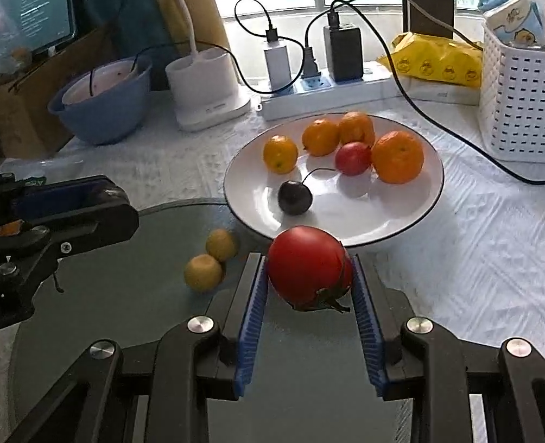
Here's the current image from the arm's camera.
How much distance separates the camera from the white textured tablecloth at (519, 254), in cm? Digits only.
19.6
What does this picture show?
It shows a robotic gripper holding a red tomato in front of a white plate of fruit on a table.
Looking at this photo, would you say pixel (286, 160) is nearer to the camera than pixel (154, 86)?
Yes.
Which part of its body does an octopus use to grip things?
An octopus grips things with the suckers on its arms.
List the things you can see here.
Gripper, tomato, plate, fruit, dark mat, tablecloth, cables, plugs, basket, bowl, yellow packet
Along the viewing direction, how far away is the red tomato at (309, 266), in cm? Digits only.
11.3
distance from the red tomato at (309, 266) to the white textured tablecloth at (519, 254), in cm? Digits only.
18.6
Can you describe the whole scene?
A gripper holds a round red tomato over a table with a white cloth and a dark mat. Beyond it is a white plate with orange and red fruit and a small dark round object, and two small brownish round items lie on the mat. Plugs and black cables, a white basket, a blue bowl and a yellow packet sit towards the back.
